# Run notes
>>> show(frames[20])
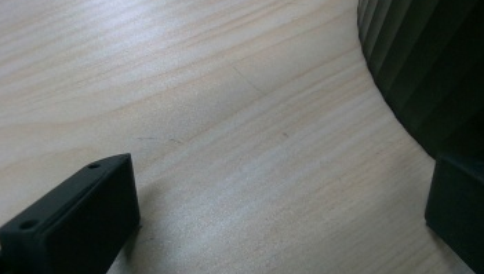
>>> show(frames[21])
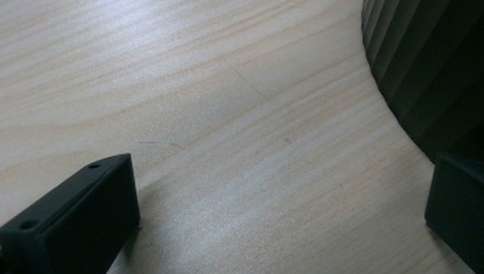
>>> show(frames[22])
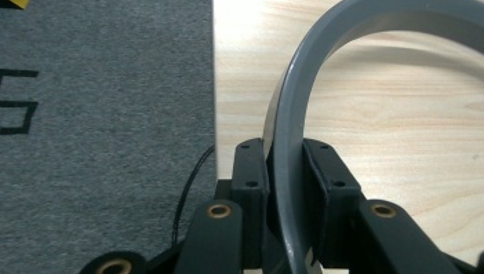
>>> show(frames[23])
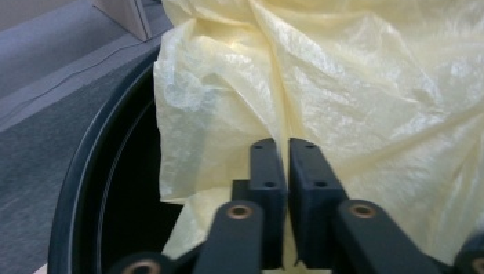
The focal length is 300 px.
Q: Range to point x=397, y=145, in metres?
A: 0.142
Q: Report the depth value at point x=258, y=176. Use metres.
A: 0.084
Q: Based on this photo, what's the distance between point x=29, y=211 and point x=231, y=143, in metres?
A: 1.254
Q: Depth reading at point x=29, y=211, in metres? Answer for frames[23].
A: 1.094
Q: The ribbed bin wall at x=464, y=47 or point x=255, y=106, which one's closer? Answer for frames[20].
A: ribbed bin wall at x=464, y=47
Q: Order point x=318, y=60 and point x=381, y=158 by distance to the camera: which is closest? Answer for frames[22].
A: point x=318, y=60
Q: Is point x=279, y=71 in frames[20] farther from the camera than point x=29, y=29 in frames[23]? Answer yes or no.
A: no
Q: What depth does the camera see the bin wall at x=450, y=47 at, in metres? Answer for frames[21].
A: 0.076
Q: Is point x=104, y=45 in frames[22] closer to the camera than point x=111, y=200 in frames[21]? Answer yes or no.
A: no
